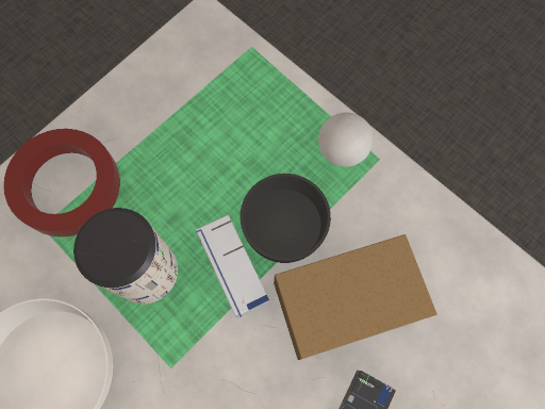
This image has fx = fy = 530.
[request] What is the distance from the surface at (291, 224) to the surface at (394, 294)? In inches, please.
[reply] 5
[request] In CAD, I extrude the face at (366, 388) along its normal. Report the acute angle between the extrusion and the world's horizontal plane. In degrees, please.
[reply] 90
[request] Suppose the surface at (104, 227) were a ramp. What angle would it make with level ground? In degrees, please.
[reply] 0
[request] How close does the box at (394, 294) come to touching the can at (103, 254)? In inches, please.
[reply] 4
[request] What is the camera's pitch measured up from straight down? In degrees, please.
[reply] 17
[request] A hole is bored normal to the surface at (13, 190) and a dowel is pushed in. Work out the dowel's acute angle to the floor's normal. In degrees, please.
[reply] 0
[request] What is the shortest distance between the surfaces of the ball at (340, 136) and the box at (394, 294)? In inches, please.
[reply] 3
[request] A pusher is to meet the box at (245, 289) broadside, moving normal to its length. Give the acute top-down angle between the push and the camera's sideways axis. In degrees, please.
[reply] 29
